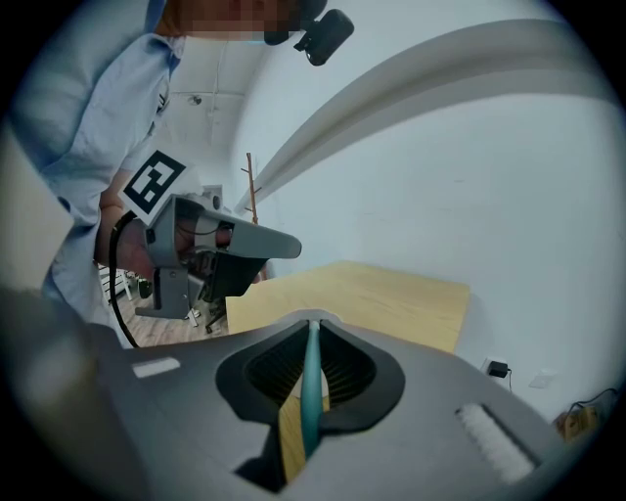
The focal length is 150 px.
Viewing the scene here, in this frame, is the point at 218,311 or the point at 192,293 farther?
the point at 218,311

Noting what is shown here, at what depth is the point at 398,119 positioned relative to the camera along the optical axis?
1.356ft

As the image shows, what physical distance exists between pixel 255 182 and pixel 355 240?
1311 mm

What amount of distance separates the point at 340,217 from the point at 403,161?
402 mm

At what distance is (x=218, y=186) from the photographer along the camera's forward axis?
9.703 feet

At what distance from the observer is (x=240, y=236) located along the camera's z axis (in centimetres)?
11.5

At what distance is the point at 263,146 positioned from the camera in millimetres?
1078

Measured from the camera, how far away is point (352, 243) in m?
0.737

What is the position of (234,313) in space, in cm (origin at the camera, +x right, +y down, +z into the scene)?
(-21.4, 17.7, 34.9)

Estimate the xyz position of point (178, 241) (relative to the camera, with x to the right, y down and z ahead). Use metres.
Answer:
(-0.114, -0.005, 0.099)

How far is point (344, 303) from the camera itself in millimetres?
376

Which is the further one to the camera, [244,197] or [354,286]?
[244,197]

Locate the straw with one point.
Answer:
(311, 392)

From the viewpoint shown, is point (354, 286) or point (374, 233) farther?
point (374, 233)

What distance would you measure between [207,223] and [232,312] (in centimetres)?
34.5

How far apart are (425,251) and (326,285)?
37.7 centimetres

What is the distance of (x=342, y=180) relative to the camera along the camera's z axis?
2.322 ft

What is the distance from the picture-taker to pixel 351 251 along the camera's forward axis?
0.751 metres
